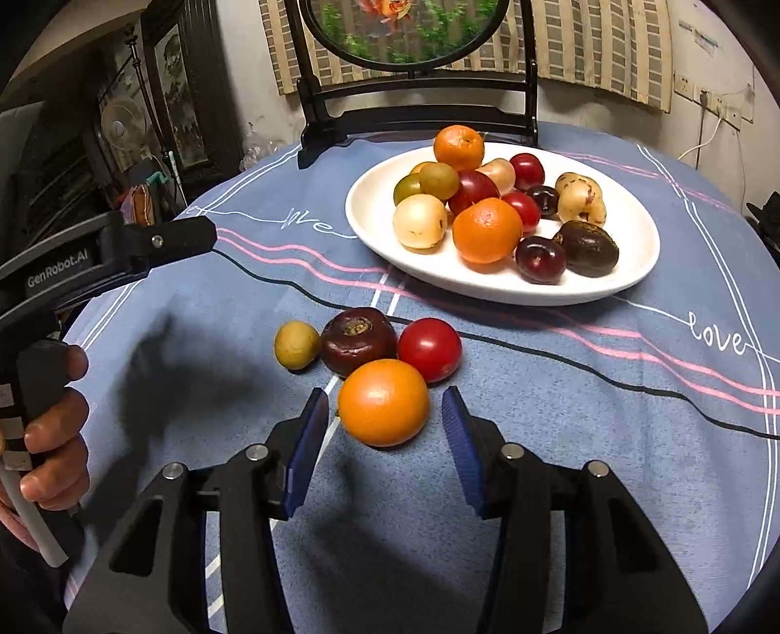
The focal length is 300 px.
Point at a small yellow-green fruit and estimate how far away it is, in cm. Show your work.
Position in the image: (296, 345)
Edge pixels: (297, 320), (297, 372)
Size in pixels = 372 - 320 = 52 px
Real size ≈ 2.8 cm
Distance = focal length · real size / size in pixels = 300 · 2.8 / 52 = 16.2 cm
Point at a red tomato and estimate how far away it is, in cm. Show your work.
Position in the image: (429, 349)
Edge pixels: (406, 325), (456, 370)
Size in pixels = √((456 - 406)² + (370 - 325)²) = 67 px
Real size ≈ 3.2 cm
Distance = focal length · real size / size in pixels = 300 · 3.2 / 67 = 14.3 cm
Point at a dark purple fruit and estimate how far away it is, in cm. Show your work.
Position in the image: (358, 338)
Edge pixels: (320, 354), (391, 325)
Size in pixels = √((391 - 320)² + (354 - 325)²) = 77 px
Real size ≈ 3.9 cm
Distance = focal length · real size / size in pixels = 300 · 3.9 / 77 = 15.2 cm
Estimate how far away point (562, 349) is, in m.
0.141
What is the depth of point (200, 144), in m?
1.131
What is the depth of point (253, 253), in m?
0.246
